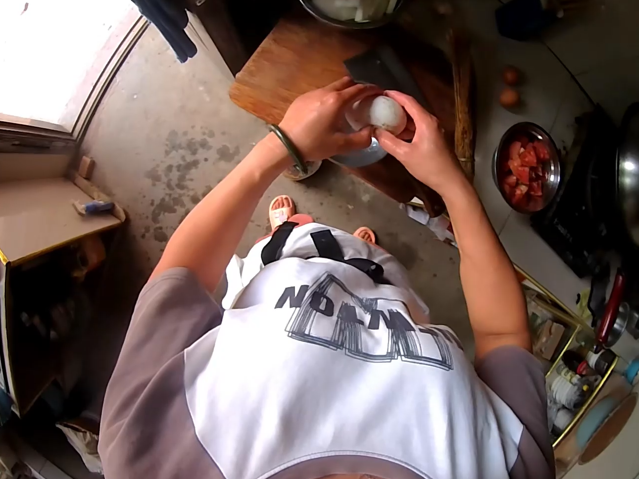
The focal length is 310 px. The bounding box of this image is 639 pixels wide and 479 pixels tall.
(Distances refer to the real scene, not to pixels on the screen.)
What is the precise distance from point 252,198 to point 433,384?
255 mm

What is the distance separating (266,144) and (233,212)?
81 millimetres

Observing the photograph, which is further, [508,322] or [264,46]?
[264,46]

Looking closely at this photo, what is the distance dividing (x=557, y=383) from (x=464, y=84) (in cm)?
173.3

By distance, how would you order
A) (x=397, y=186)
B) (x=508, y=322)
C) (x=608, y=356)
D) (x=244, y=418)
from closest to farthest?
1. (x=244, y=418)
2. (x=508, y=322)
3. (x=397, y=186)
4. (x=608, y=356)

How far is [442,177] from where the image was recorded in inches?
12.46

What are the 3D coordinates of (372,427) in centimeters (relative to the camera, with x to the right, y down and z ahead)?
(3.2, 12.7, 17.6)

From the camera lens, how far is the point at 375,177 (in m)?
0.512

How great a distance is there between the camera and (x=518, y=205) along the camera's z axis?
1.776ft

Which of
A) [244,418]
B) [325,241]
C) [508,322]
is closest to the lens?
[244,418]

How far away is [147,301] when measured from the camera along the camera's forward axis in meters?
0.272

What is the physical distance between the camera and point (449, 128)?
50.3cm

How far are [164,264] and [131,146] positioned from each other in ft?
4.337

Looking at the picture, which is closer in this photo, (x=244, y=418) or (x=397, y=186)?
(x=244, y=418)

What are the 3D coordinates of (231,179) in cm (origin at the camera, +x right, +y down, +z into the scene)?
(-9.6, -6.4, 31.6)

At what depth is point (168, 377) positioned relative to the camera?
191mm

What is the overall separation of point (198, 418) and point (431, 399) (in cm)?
16.5

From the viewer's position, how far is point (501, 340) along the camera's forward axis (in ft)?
1.044

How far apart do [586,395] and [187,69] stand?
2722mm

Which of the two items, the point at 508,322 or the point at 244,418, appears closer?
the point at 244,418

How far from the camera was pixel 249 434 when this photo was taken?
0.162 metres

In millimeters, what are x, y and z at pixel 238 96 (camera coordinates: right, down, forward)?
(-151, -249, 485)

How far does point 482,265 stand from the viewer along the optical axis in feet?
1.053
